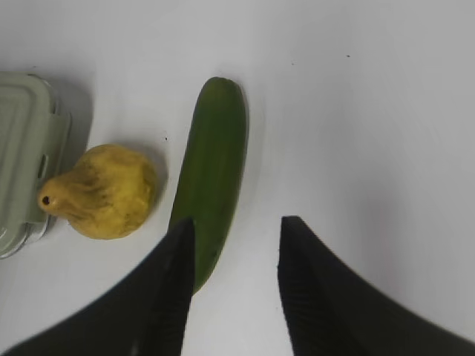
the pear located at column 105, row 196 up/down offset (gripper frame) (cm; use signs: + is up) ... -5.6
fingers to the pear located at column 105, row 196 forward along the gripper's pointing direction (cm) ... 13.1
